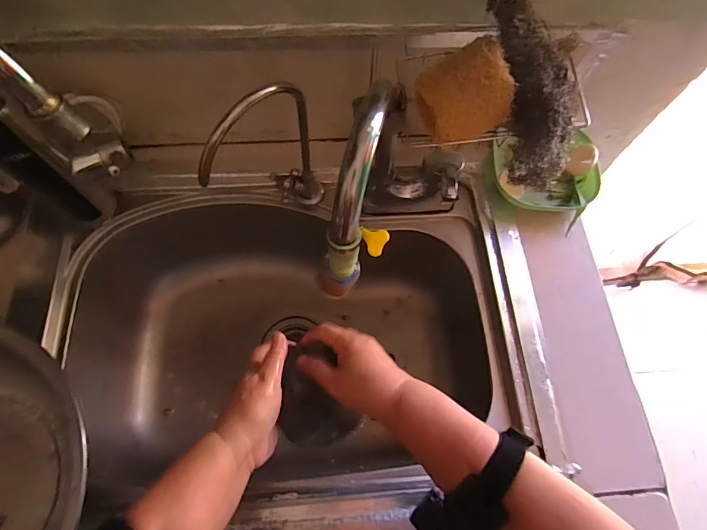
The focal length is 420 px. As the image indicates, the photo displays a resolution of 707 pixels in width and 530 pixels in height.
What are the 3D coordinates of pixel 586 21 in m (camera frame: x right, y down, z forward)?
(0.269, -0.282, 0.478)

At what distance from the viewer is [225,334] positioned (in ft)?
2.43

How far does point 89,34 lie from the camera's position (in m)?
0.45

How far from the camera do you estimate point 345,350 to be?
1.300 ft

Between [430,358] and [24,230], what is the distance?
61.0 cm

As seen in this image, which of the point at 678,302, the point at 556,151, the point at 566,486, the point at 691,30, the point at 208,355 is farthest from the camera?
the point at 678,302

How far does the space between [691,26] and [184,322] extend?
32.37 inches

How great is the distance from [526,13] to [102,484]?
0.71m

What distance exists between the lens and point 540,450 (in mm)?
461

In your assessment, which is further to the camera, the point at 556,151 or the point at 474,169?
the point at 474,169

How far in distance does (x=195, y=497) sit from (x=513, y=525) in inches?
9.00

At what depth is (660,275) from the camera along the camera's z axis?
1451 millimetres

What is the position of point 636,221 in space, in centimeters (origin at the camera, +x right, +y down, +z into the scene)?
(88.8, -13.7, 130.5)

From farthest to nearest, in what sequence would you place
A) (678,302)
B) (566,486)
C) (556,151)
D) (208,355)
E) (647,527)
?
(678,302), (208,355), (647,527), (556,151), (566,486)

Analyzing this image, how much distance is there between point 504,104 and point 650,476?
16.83 inches

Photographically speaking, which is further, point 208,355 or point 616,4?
point 208,355

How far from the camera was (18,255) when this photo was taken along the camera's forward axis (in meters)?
0.55

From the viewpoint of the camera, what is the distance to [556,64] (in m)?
0.36

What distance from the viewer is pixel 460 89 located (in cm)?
35.7

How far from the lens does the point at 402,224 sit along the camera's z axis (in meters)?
0.59

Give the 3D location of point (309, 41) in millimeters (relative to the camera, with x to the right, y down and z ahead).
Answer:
(-50, -255, 470)

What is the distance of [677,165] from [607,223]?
25.0 centimetres
